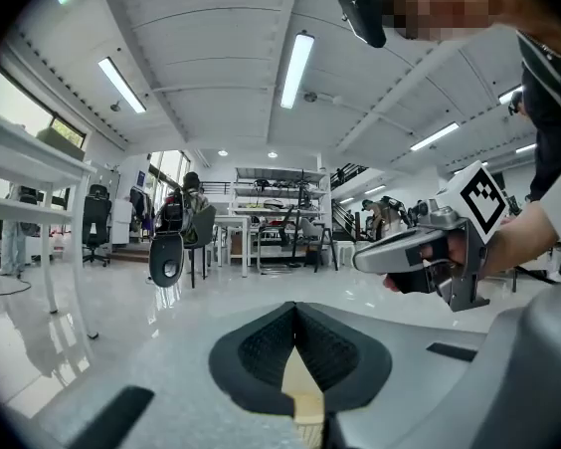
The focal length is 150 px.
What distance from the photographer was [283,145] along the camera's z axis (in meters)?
3.580

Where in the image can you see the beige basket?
[308, 414]

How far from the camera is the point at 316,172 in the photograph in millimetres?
3025

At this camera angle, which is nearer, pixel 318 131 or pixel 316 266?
pixel 316 266

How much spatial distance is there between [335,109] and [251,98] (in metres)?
1.600

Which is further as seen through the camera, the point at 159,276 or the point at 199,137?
the point at 199,137

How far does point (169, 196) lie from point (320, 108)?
292.8 centimetres

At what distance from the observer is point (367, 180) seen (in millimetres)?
4995

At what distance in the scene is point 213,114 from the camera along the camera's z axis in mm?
2618

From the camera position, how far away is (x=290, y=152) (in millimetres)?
3852

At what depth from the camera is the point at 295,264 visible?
2582 millimetres

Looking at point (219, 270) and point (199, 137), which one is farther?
point (199, 137)

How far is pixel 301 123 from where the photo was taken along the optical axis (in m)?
2.941

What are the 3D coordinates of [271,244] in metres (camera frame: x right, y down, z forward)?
(-0.133, 0.277, 2.087)

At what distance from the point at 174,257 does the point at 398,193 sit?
21.662 feet

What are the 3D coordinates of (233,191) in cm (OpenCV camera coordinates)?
(-94.1, -65.3, 291.9)

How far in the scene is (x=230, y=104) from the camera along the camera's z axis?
7.755ft

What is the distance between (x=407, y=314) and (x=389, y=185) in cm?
602.3
